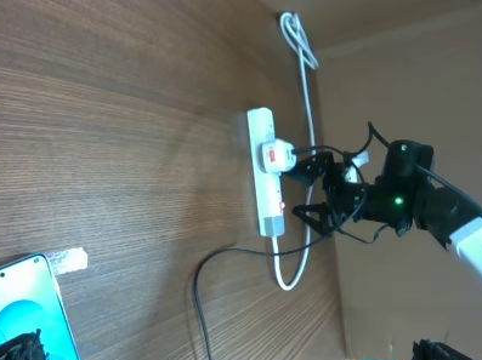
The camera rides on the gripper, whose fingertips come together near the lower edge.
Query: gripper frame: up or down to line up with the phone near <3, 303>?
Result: down
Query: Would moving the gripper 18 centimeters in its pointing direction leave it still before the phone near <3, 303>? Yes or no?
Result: no
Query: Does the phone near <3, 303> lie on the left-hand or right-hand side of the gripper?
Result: left
